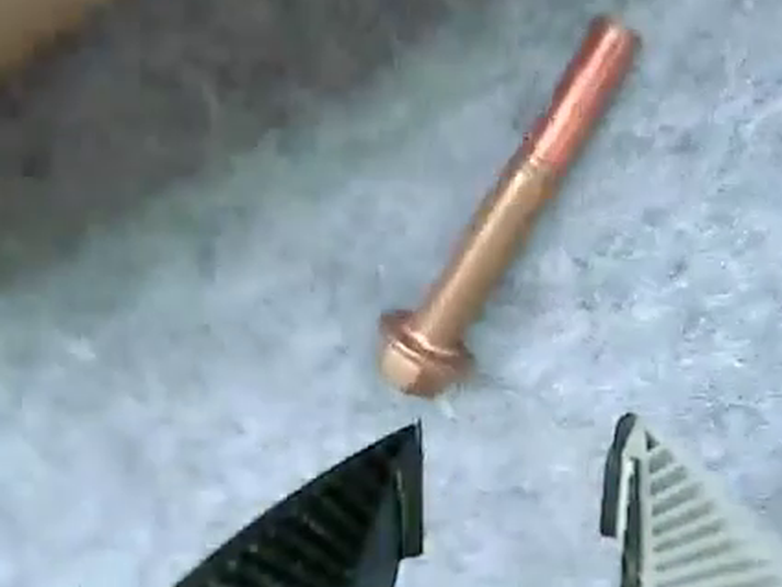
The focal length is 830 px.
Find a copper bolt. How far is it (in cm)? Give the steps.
Position in the image: (510, 214)
Edges: (401, 389), (602, 18)
Size in the image = sqrt((602 - 401)**2 + (389 - 18)**2) = 422 px
Real size ~ 7.0 cm
Distance = focal length * real size / size in the image = 830 * 7.0 / 422 = 13.8 cm
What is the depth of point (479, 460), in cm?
16.4
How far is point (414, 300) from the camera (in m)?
0.148
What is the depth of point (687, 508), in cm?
10.4
